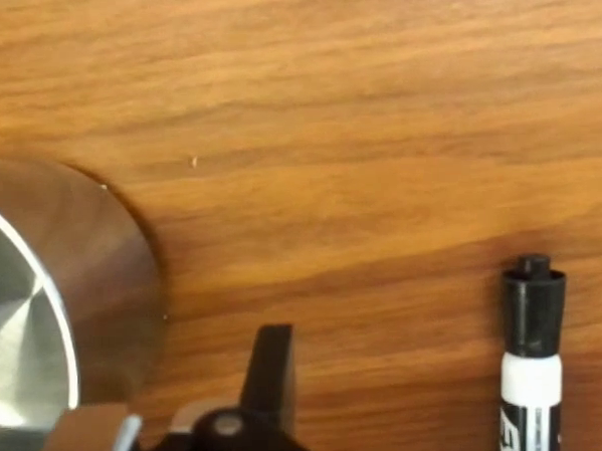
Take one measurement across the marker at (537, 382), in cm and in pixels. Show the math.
Physical span ≈ 1.7 cm
Edge pixels: (501, 382), (560, 383)
Span in the image = √((560 - 501)² + (383 - 382)²) = 59 px
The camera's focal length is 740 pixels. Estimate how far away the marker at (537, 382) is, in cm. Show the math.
Depth = focal length · physical span / span in the image = 740 · 1.7 / 59 = 21.3 cm
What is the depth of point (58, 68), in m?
0.23
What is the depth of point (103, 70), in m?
0.23
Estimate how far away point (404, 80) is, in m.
0.22
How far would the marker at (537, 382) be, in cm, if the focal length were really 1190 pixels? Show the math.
Depth = focal length · physical span / span in the image = 1190 · 1.7 / 59 = 34.3 cm
